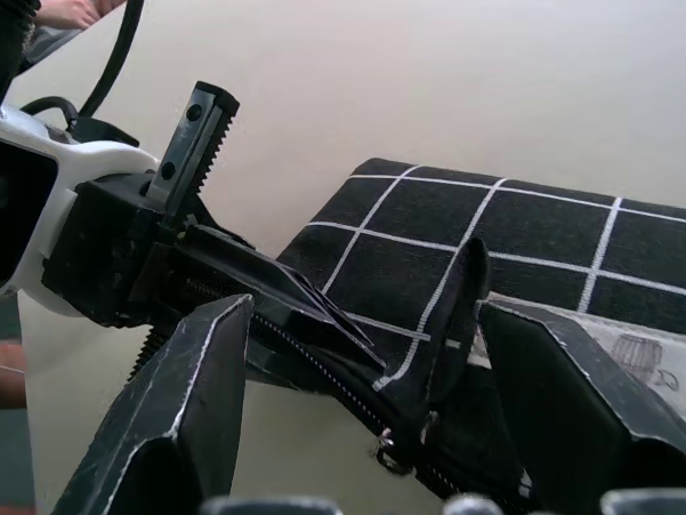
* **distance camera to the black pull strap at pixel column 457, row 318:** 15.0 cm
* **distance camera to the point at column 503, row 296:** 15.0 cm
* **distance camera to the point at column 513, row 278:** 15.4 cm
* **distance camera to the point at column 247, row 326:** 9.8 cm
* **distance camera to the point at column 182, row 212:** 13.7 cm
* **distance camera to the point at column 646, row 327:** 13.1 cm
